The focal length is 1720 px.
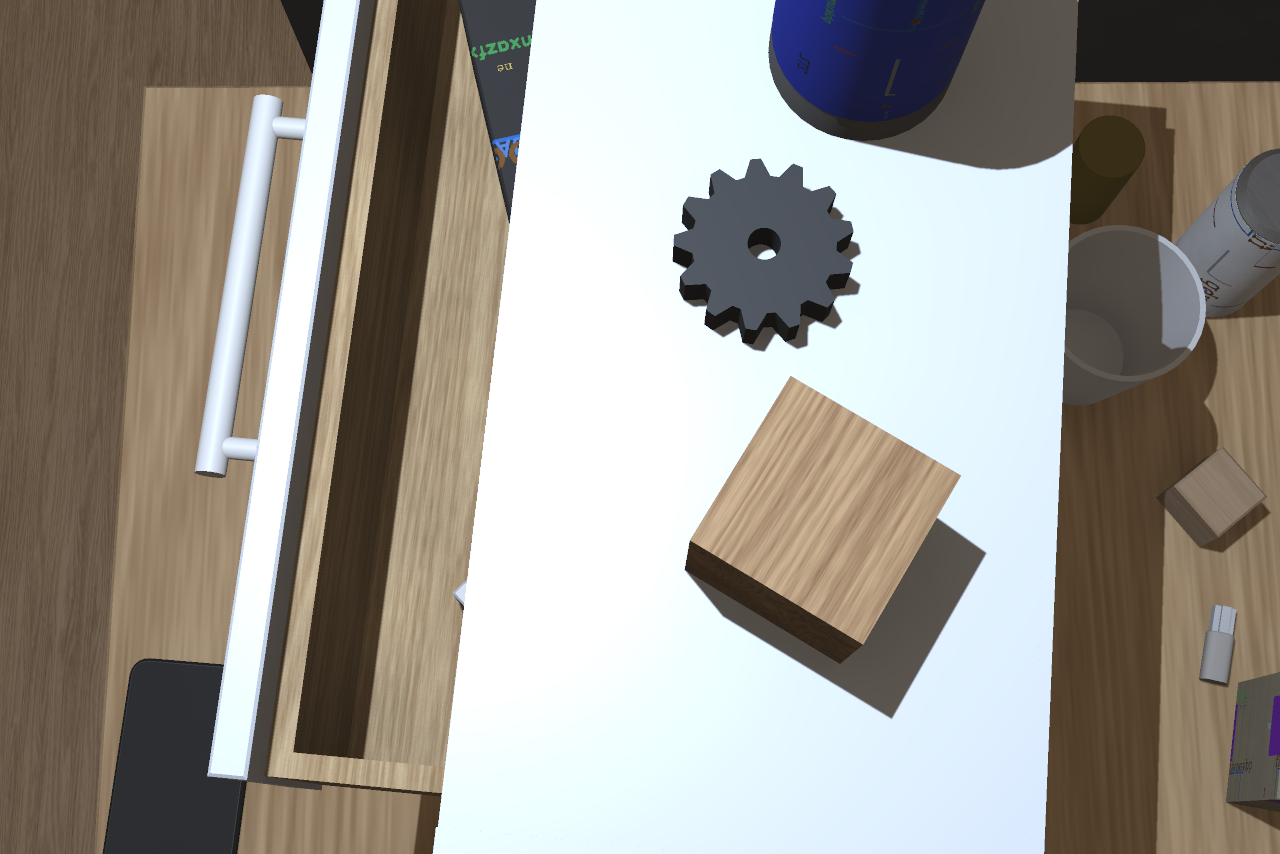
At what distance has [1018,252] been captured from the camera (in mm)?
534

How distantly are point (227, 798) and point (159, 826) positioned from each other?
0.04m

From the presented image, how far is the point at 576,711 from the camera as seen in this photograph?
1.646ft

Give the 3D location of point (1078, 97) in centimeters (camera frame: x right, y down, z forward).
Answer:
(26.4, -19.8, 103.6)

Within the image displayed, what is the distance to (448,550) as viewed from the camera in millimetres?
657

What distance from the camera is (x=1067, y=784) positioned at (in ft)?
3.09

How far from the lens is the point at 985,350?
0.53m

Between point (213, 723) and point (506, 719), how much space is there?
488 millimetres

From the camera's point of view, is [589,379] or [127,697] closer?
[589,379]

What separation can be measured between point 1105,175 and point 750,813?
55.9cm

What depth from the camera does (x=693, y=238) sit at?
1.703ft

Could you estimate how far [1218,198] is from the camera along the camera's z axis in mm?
918

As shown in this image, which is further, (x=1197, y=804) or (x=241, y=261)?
(x=1197, y=804)

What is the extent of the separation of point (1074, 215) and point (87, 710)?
1.20 m

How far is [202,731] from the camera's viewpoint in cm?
94.1

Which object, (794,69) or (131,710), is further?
(131,710)

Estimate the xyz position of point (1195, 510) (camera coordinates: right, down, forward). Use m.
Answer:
(0.304, 0.046, 0.943)
